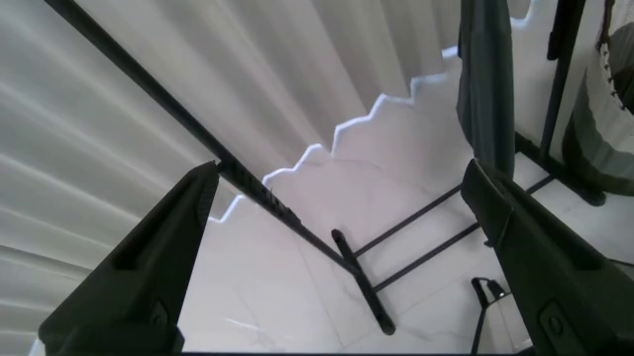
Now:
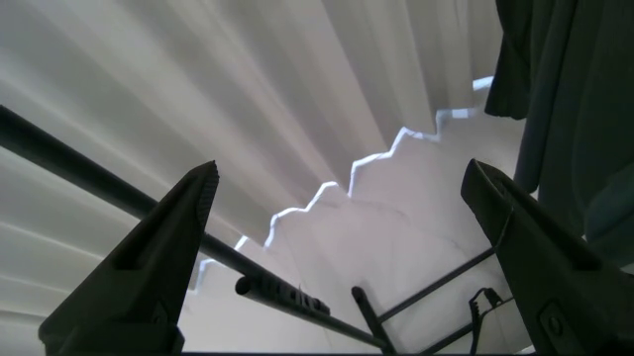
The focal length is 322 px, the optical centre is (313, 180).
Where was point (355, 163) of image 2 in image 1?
[337, 127]
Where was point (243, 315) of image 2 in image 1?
[238, 261]
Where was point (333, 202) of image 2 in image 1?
[317, 161]
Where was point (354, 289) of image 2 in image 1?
[333, 231]
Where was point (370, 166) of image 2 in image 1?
[352, 129]
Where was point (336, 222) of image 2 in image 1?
[320, 179]
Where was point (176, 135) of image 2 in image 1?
[176, 94]
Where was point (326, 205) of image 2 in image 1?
[311, 164]
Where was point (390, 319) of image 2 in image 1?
[364, 254]
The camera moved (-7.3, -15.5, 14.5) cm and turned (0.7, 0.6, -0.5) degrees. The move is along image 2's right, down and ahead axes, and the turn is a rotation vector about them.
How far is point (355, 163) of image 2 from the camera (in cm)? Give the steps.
Match in image 1: (337, 127)
Lens distortion: small
Without the rotation = (337, 127) rotated by (-0.7, -0.6, 0.5) degrees = (334, 131)
Disparity in y = 131 - 163 = -32 px
Pixels from centre = 131 - 180 = -49 px
Depth = (focal length × move down - pixels from centre × move ahead) / disparity = (322 × (-15.5) - (-49) × 14.5) / (-32) = (-4991 - (-710.5)) / (-32) = -4280.5 / (-32) = 133.8 cm
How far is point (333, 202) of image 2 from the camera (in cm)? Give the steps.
Match in image 1: (317, 161)
Lens distortion: small
Without the rotation = (317, 161) rotated by (-0.7, -0.6, 0.5) degrees = (314, 165)
Disparity in y = 165 - 202 = -37 px
Pixels from centre = 165 - 180 = -15 px
Depth = (focal length × move down - pixels from centre × move ahead) / disparity = (322 × (-15.5) - (-15) × 14.5) / (-37) = (-4991 - (-217.5)) / (-37) = -4773.5 / (-37) = 129.0 cm
